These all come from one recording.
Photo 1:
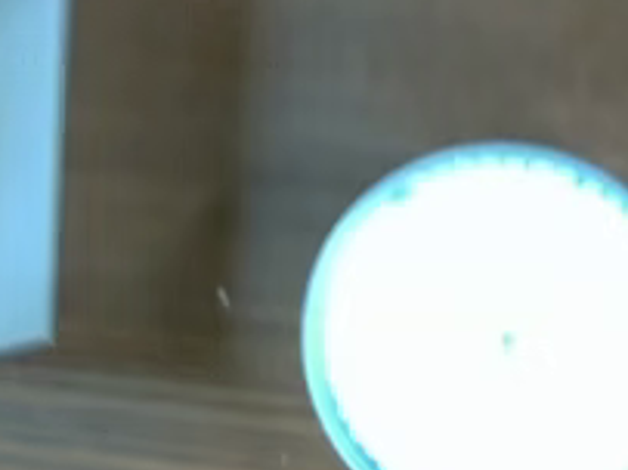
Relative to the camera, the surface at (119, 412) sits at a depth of 0.313 m.
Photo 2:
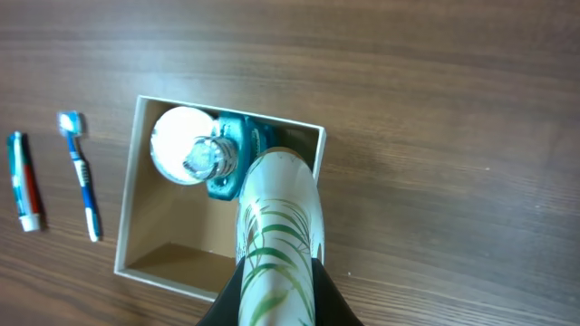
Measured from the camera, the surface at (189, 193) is 0.394 m away.
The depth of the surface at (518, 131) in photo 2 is 0.332 m.
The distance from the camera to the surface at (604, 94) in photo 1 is 0.274 m.
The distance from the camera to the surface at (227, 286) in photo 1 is 0.303 m.
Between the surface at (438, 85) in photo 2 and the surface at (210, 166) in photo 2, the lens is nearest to the surface at (210, 166) in photo 2.
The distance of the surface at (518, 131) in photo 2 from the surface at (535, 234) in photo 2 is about 0.120 m.
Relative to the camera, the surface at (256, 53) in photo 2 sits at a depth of 0.373 m.
